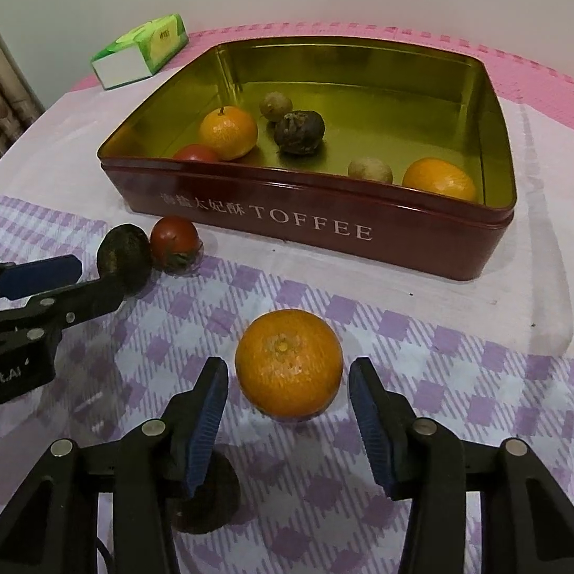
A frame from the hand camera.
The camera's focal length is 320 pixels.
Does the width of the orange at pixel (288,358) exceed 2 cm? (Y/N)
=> Y.
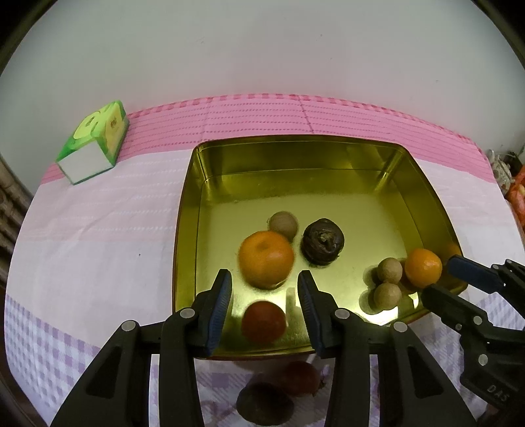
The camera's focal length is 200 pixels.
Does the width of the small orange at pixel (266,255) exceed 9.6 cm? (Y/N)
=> N.
